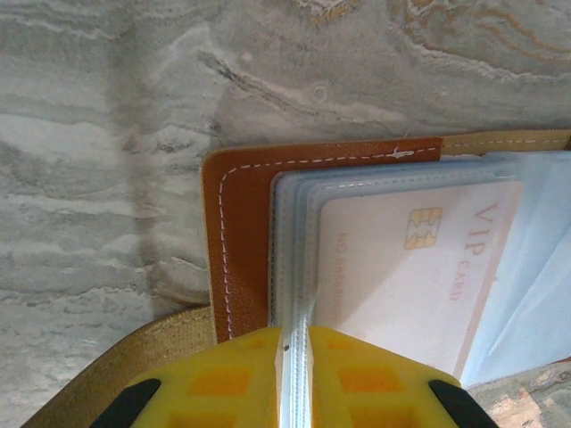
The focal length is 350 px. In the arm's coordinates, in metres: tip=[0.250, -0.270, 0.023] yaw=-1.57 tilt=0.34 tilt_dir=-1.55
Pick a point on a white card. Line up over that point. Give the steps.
White card: at (409, 259)
Going straight down, the gripper lands at: (293, 343)
Error right in the image ≈ 0.031 m
Error up in the image ≈ 0.023 m
Image right, in the arm's axes = (cos(yaw), sin(yaw)) = (cos(-1.57), sin(-1.57)) = (0.001, -1.000)
Image up, in the arm's axes = (-sin(yaw), cos(yaw)) = (1.000, 0.001)
Move = error right × image right + error up × image up = 0.031 × (0.001, -1.000) + 0.023 × (1.000, 0.001) = (0.023, -0.031) m
Target = tip + move = (0.250, -0.270) + (0.023, -0.031) = (0.273, -0.301) m
Distance to move = √(0.023² + (-0.031)²) = 0.039 m
Lined up already (within 0.02 m)? 0.039 ≥ 0.02, so no
